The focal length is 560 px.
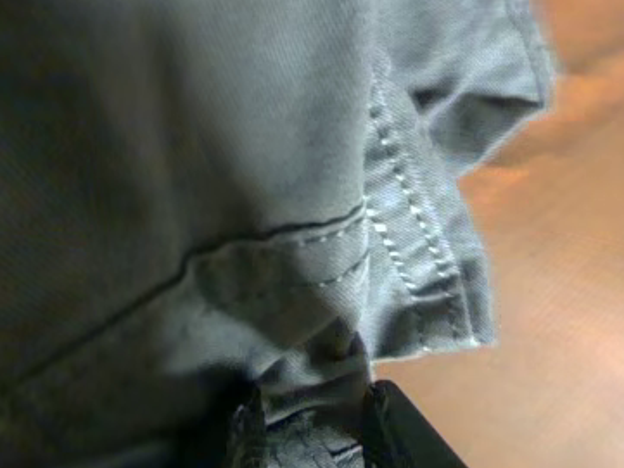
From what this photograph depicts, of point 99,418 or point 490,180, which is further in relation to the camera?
point 490,180

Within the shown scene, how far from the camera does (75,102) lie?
76 millimetres

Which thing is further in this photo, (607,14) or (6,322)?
(607,14)

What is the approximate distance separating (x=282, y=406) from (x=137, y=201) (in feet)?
0.15

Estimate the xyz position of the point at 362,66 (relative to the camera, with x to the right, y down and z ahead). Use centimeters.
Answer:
(0.9, -3.0, 10.0)

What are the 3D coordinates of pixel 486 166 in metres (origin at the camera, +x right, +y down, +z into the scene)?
(0.043, -0.017, 0.139)

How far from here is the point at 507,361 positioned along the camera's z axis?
0.17m

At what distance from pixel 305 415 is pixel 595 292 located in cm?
13.8

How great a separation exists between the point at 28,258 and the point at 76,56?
0.03 m

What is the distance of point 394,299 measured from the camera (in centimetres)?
12.4

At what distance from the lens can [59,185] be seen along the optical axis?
77 mm

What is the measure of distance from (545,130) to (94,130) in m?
0.12

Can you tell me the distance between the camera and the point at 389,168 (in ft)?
0.38

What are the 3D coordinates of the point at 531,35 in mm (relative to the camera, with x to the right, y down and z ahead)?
(54, -49, 137)

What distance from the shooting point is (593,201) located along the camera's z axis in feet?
0.59

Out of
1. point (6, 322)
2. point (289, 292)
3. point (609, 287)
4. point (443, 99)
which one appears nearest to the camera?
point (6, 322)

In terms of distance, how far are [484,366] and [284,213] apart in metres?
0.09

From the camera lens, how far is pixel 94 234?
0.08 metres

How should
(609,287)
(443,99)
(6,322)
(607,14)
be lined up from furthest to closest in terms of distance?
(609,287)
(607,14)
(443,99)
(6,322)

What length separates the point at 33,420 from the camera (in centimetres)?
7.9

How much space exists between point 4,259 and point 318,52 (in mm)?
58

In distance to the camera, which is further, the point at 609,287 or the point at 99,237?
the point at 609,287

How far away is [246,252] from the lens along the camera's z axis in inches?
3.74
